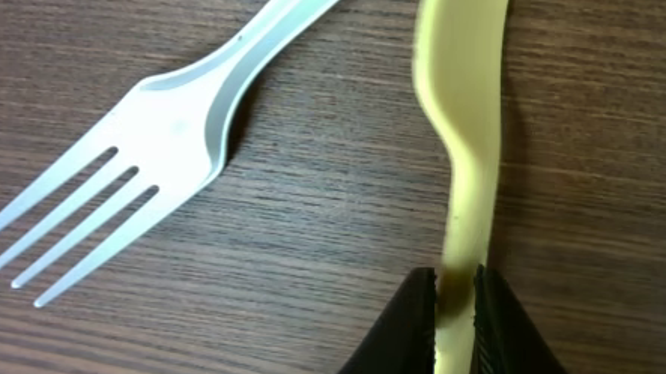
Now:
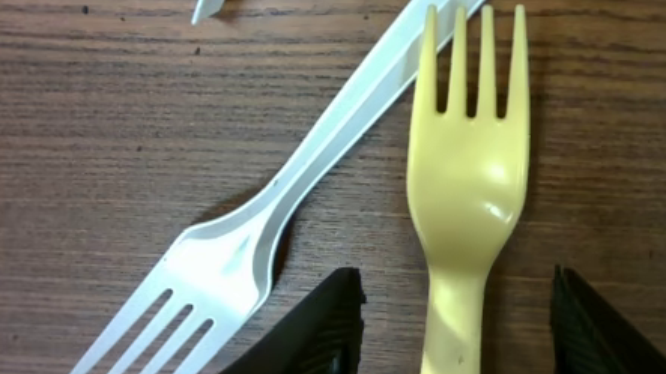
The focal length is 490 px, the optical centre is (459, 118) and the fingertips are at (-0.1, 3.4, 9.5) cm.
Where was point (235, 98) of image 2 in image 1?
out of view
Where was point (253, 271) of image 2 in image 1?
[205, 136]
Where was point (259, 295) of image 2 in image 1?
[212, 164]
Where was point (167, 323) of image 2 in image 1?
[103, 187]
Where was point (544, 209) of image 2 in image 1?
[527, 82]
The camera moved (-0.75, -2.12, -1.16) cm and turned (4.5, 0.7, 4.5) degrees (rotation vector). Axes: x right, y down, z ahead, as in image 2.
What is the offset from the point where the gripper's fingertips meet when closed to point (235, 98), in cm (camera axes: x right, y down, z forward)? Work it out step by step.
In image 1: out of view, so can't triangulate
Depth ≈ 11.0 cm
Right of the camera = (x - centre x) × depth / focal length = (235 - 459) × 11.0 / 490 = -5.0 cm
Down from the camera = (y - centre y) × depth / focal length = (98 - 118) × 11.0 / 490 = -0.4 cm
Offset = (right, down, depth) - fingertips = (-5.0, -0.4, 11.0) - (-0.1, 3.4, 9.5) = (-4.9, -3.8, 1.5) cm
Is that point where the fingertips would close? no
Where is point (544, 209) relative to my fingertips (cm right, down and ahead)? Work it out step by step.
In image 1: (527, 82)
Lens distortion: small
Without the rotation = (527, 82) rotated by (-4.5, -0.7, -4.5) degrees = (519, 116)
Parallax in y = 116 - 209 = -93 px
Pixels from centre = 116 - 118 = -2 px
Depth = (focal length × move down - pixels from centre × move ahead) / parallax = (490 × (-2.12) - (-2) × (-1.16)) / (-93) = (-1038.8 - 2.32) / (-93) = -1041.12 / (-93) = 11.2 cm
Right of the camera = (x - centre x) × depth / focal length = (544 - 459) × 11.2 / 490 = 1.9 cm
Down from the camera = (y - centre y) × depth / focal length = (209 - 118) × 11.2 / 490 = 2.1 cm
Offset = (right, down, depth) - fingertips = (1.9, 2.1, 11.2) - (-0.1, 3.4, 9.5) = (2.0, -1.3, 1.7) cm
Is that point where the fingertips would close? no
